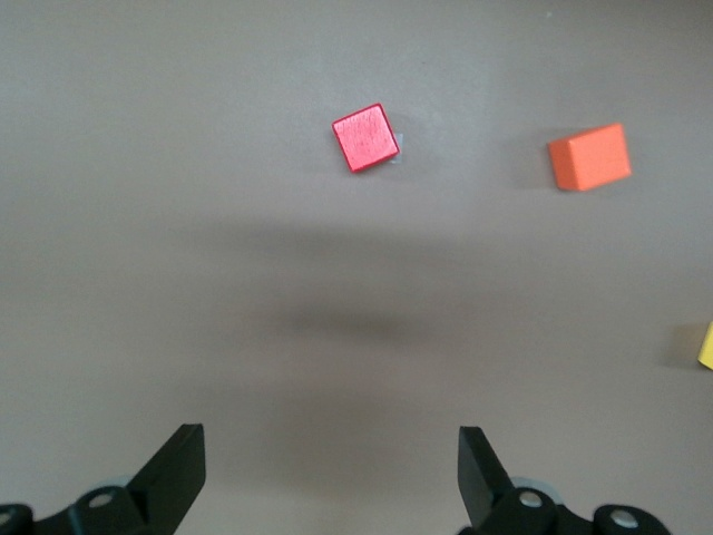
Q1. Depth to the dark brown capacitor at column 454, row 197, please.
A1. dark brown capacitor not found

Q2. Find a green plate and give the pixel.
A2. no green plate in this image

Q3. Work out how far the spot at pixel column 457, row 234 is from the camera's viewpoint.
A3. around 46.4 centimetres

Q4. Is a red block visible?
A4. yes

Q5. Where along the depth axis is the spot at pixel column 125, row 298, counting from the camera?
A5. around 48.5 centimetres

